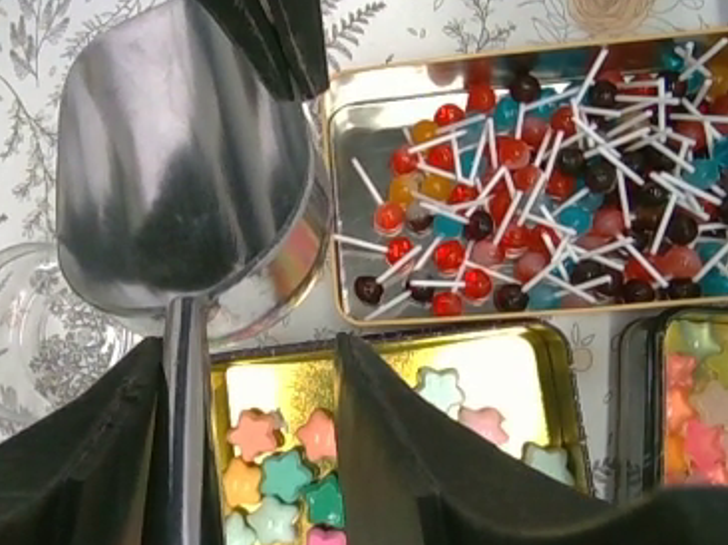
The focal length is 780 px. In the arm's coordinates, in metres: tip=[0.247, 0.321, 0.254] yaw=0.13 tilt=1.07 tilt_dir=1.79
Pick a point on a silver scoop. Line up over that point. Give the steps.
Silver scoop: at (189, 189)
Where the gripper would land: (252, 353)
Gap right in the picture ≈ -0.013 m
Gap up in the picture ≈ 0.033 m
Picture right, in the arm's axes = (cos(yaw), sin(yaw)) = (cos(0.13), sin(0.13)) = (0.992, 0.130)
Picture up, in the arm's axes = (-sin(yaw), cos(yaw)) = (-0.130, 0.992)
Move = gap right × picture right + gap up × picture up = -0.013 × (0.992, 0.130) + 0.033 × (-0.130, 0.992) = (-0.017, 0.031) m
New position = tip + move = (0.247, 0.321) + (-0.017, 0.031) = (0.230, 0.352) m
Length of the move = √((-0.017)² + 0.031²) = 0.035 m
Already lined up (within 0.02 m)? 0.035 ≥ 0.02, so no
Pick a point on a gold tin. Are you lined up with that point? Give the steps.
Gold tin: at (370, 104)
Where the gripper would land: (252, 353)
Gap right in the picture ≈ 0.022 m
Gap up in the picture ≈ 0.138 m
Picture right, in the arm's axes = (cos(yaw), sin(yaw)) = (cos(0.13), sin(0.13)) = (0.992, 0.130)
Picture up, in the arm's axes = (-sin(yaw), cos(yaw)) = (-0.130, 0.992)
Move = gap right × picture right + gap up × picture up = 0.022 × (0.992, 0.130) + 0.138 × (-0.130, 0.992) = (0.004, 0.140) m
New position = tip + move = (0.247, 0.321) + (0.004, 0.140) = (0.251, 0.461) m
Length of the move = √(0.004² + 0.140²) = 0.140 m
Lined up (within 0.02 m)? 0.140 ≥ 0.02, so no
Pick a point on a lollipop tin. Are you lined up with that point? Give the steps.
Lollipop tin: at (619, 174)
Where the gripper would land: (252, 353)
Gap right in the picture ≈ 0.131 m
Gap up in the picture ≈ 0.090 m
Picture right, in the arm's axes = (cos(yaw), sin(yaw)) = (cos(0.13), sin(0.13)) = (0.992, 0.130)
Picture up, in the arm's axes = (-sin(yaw), cos(yaw)) = (-0.130, 0.992)
Move = gap right × picture right + gap up × picture up = 0.131 × (0.992, 0.130) + 0.090 × (-0.130, 0.992) = (0.118, 0.106) m
New position = tip + move = (0.247, 0.321) + (0.118, 0.106) = (0.365, 0.427) m
Length of the move = √(0.118² + 0.106²) = 0.159 m
Lined up (within 0.02 m)? 0.159 ≥ 0.02, so no
